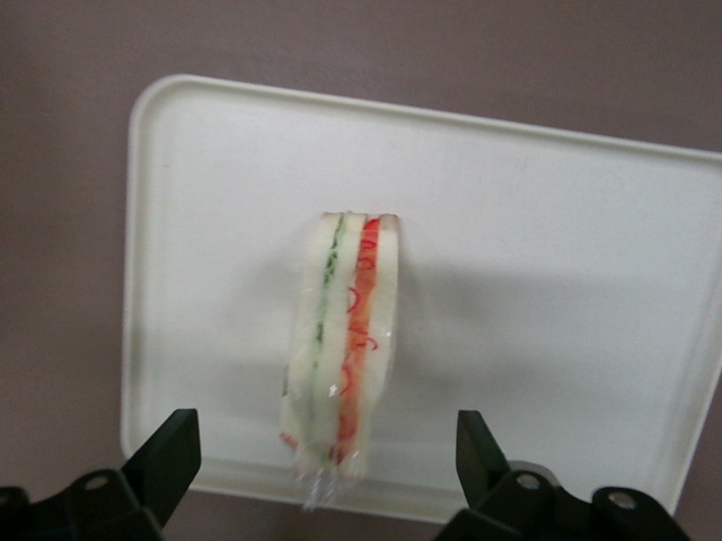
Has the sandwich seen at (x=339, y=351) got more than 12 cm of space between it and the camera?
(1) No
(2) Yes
(2) Yes
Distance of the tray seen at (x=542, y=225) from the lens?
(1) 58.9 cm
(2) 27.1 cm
(2) 27.1 cm
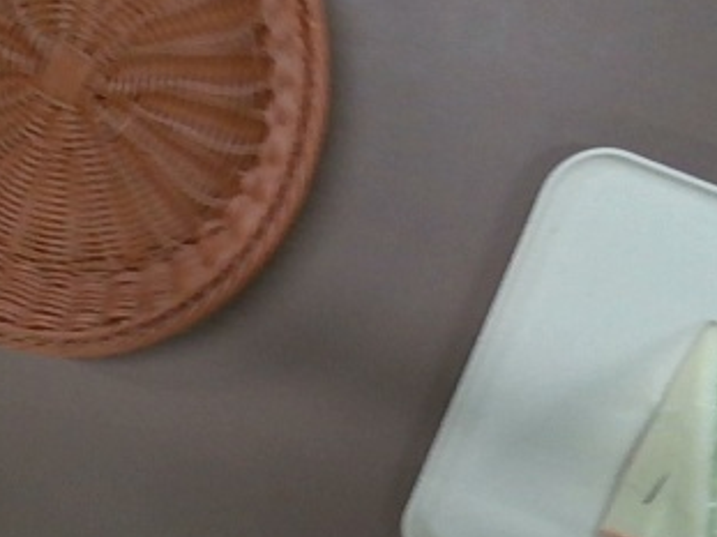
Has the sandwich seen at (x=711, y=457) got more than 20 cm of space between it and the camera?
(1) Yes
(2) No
(1) Yes
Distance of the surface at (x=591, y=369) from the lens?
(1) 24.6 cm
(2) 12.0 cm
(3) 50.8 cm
(3) 50.8 cm
